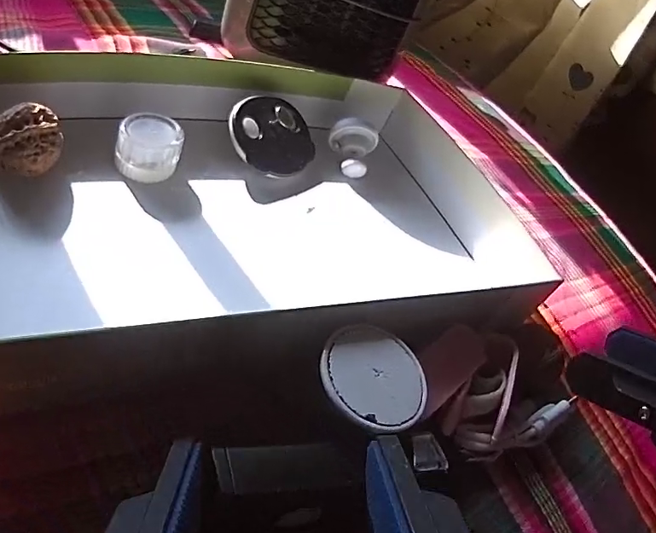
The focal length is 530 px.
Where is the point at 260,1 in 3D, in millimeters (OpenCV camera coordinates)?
(-36, -154, 275)

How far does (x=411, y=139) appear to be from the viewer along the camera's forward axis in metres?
0.288

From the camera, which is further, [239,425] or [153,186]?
[153,186]

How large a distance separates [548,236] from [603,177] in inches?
29.92

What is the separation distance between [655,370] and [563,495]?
0.234 feet

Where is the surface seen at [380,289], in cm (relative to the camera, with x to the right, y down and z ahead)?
(2.2, 0.9, 21.4)

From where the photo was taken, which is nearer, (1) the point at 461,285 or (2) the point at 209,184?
(2) the point at 209,184

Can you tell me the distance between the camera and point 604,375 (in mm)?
176

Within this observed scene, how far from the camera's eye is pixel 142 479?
0.125 meters

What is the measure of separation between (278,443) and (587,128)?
1.019 m

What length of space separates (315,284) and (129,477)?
102mm

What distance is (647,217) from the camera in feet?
2.932

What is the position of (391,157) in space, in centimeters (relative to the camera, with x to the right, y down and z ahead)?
(3.6, -6.3, 29.5)

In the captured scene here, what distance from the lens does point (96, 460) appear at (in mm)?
123

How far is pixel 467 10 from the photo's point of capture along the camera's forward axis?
0.720 m

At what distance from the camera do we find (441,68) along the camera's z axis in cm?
48.7

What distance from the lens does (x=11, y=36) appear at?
246 mm

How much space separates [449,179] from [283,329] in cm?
15.9

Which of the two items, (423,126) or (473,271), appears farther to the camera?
(423,126)

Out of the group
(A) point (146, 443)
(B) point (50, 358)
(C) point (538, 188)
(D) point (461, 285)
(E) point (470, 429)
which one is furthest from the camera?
(C) point (538, 188)

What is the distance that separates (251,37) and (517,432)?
25.2cm

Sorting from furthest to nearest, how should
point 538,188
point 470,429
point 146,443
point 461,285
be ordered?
point 538,188
point 461,285
point 470,429
point 146,443

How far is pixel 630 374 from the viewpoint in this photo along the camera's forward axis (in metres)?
0.167
